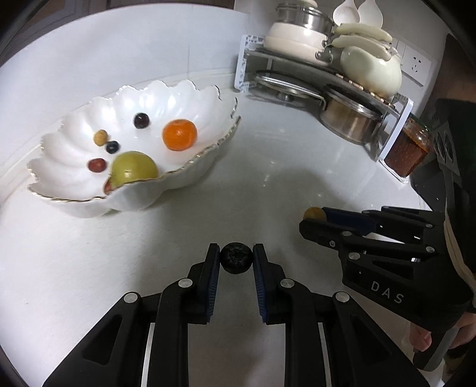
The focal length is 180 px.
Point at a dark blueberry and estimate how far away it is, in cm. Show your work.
Location: (235, 255)
Opposite edges: (236, 242), (236, 274)
Span in the image = 274 - 242 = 32 px
True span ≈ 2.1 cm
Depth = focal length * true span / span in the image = 180 * 2.1 / 32 = 11.8 cm
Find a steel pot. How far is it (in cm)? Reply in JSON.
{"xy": [347, 116], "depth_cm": 30.6}
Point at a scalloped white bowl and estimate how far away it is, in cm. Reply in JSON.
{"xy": [159, 105], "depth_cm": 26.8}
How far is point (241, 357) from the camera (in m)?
0.102
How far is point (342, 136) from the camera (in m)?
0.346
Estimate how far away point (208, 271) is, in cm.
8.8
